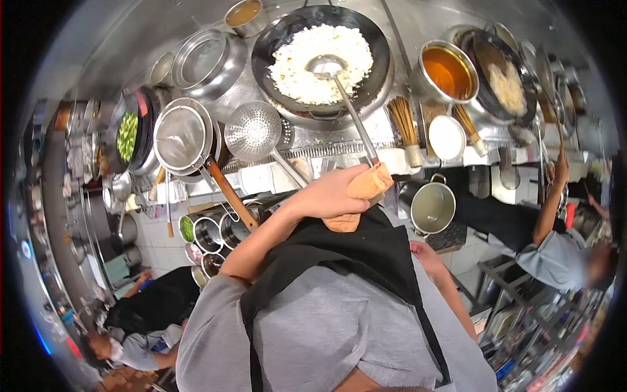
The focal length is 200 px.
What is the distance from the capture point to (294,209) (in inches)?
12.75

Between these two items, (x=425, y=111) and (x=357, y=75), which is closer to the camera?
(x=357, y=75)

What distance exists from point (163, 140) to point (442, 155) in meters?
1.11

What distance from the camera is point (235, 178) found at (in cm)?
78.3

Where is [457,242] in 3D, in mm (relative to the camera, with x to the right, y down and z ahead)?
(1300, 395, 1521)

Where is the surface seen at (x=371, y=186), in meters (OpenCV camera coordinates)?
(0.077, -0.020, 0.286)

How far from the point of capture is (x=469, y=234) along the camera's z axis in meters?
1.48

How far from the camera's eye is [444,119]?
1.900ft

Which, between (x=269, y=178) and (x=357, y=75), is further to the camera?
(x=269, y=178)

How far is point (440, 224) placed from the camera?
34.61 inches

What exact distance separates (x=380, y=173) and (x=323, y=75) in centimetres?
48.5

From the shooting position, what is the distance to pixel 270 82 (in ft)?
1.83

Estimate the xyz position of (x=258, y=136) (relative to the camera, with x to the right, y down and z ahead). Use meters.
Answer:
(-0.244, -0.258, 0.759)

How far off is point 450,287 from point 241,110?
0.91 meters

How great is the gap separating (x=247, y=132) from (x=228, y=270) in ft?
1.91

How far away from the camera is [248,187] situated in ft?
2.46

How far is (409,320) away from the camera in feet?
0.57

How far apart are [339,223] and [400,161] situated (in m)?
0.49

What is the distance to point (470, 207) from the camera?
142.5cm

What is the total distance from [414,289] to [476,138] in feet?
2.57
